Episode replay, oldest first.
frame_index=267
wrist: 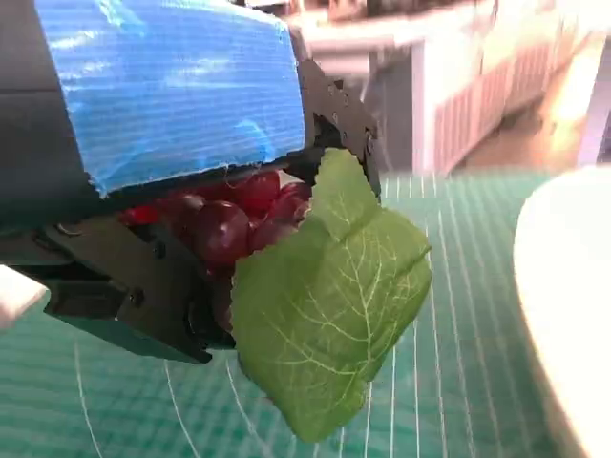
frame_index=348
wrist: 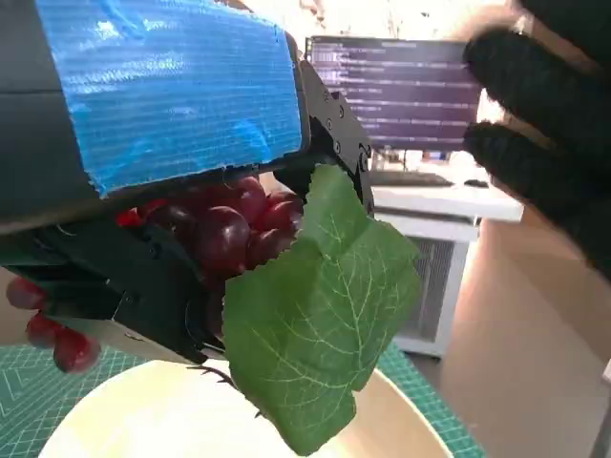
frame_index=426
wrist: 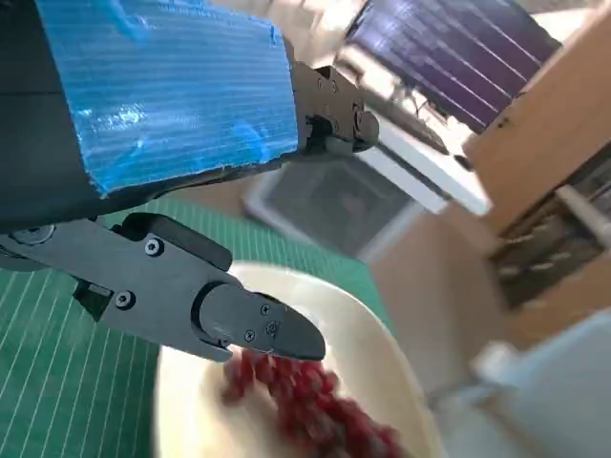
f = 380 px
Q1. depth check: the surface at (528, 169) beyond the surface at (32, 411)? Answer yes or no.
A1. Yes.

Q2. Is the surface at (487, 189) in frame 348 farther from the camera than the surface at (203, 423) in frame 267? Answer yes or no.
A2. Yes.

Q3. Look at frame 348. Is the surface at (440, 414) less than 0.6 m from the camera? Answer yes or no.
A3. Yes.

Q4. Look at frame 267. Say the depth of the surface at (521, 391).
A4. 0.157 m.

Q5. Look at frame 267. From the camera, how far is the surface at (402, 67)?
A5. 1.664 m.

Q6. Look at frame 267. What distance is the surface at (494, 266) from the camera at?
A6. 0.229 m.

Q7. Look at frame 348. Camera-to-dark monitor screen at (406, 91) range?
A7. 1.238 m.

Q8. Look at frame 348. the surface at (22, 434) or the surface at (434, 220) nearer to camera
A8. The surface at (22, 434).

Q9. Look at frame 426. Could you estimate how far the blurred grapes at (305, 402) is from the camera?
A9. 0.283 m.

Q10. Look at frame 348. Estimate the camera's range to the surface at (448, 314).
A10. 1.446 m.

